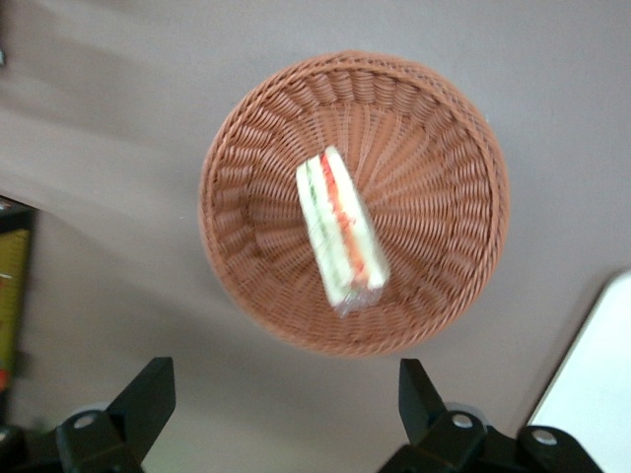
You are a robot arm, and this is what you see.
Question: Relative to my gripper, is the basket @ column 434, row 138 on the left or the right?
Answer: right

Question: Can you tell me how I should move the hand, sideways, vertically and forward or back, to get to the sandwich @ column 339, row 231? Give it in cm.
Answer: 3.1 right / 3.4 up / 16.9 forward

Question: What is the remaining forward travel for the fingers to reach the basket @ column 434, row 138? Give it in cm. Just the number.
Answer: 23.5

